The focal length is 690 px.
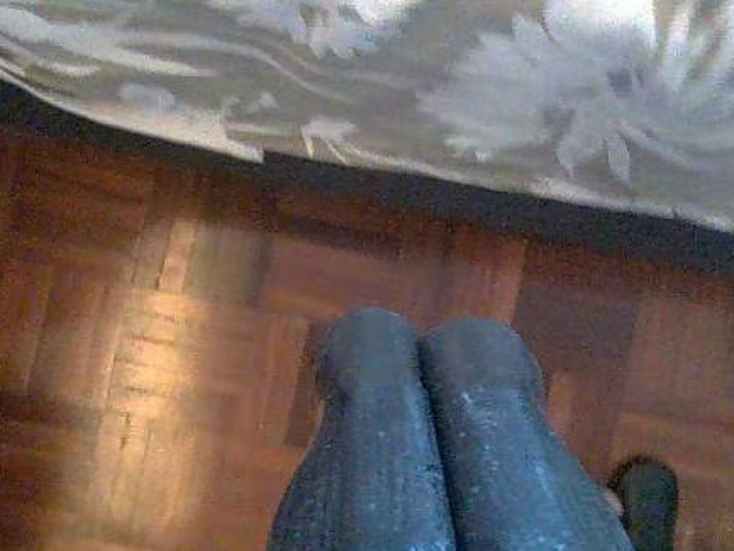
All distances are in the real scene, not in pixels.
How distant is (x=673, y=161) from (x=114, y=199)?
51.7 centimetres

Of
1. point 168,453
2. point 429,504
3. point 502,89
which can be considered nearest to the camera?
point 429,504

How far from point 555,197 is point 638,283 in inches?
11.83

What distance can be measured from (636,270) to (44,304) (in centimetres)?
59.3

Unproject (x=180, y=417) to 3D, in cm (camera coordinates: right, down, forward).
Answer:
(-18.4, 14.0, 66.2)

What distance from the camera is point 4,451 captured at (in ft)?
2.138

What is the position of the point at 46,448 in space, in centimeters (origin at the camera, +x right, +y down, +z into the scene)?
(-31.4, 16.9, 65.3)

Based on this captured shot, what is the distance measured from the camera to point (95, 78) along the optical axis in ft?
1.223

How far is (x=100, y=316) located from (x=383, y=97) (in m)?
0.444

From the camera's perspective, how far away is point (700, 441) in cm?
69.0

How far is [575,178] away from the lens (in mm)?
402

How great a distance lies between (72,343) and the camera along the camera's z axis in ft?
2.178

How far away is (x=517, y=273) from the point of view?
68.5cm

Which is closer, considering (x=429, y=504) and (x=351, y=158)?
(x=429, y=504)

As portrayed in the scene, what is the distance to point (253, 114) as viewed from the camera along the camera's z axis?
0.389 meters

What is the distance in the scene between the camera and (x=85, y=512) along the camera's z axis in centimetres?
65.1

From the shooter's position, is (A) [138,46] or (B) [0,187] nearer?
(A) [138,46]

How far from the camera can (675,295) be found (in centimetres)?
69.3

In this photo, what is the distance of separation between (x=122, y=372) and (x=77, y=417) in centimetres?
6.3

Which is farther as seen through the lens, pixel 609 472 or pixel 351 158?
pixel 609 472

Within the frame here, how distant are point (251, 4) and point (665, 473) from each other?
59.9 centimetres

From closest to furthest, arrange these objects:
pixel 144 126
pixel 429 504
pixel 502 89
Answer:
pixel 429 504, pixel 502 89, pixel 144 126

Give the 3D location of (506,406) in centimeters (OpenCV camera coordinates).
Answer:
(1.5, 1.4, 7.3)
